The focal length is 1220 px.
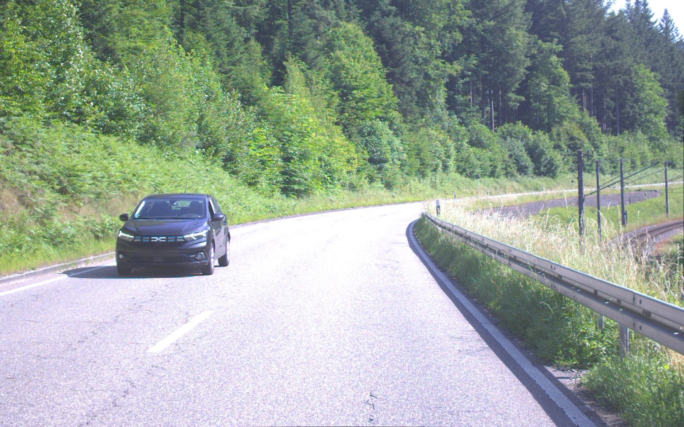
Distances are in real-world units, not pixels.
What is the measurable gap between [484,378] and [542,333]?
7.50 ft

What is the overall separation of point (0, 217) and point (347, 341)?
1225 centimetres

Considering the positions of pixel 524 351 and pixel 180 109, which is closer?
pixel 524 351

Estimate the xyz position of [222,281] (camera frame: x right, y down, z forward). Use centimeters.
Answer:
(-202, 124, 2109)

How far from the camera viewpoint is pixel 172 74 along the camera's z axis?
55.9m

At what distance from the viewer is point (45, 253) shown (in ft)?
74.9

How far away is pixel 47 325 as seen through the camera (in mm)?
14134

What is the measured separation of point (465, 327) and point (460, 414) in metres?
5.54

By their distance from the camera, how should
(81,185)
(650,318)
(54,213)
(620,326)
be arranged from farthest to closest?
(81,185)
(54,213)
(620,326)
(650,318)

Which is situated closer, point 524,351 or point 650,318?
point 650,318

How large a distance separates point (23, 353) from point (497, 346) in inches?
185

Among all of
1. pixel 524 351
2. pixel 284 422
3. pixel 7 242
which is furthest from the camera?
pixel 7 242

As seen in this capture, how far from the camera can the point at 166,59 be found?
207ft

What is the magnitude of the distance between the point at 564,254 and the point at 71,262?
12.1m

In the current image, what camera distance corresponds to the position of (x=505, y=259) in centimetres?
1980

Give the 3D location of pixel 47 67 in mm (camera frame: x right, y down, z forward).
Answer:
(-8373, -4036, 35031)

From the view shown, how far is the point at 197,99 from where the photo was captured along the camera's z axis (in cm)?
5690

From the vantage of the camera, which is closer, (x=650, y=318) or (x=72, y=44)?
(x=650, y=318)

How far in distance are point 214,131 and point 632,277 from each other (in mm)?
55644

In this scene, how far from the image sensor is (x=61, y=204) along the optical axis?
1048 inches

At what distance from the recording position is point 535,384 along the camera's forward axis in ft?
32.8

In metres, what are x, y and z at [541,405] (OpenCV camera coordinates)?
(1.49, 1.44, 9.02)

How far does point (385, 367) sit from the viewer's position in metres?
10.9
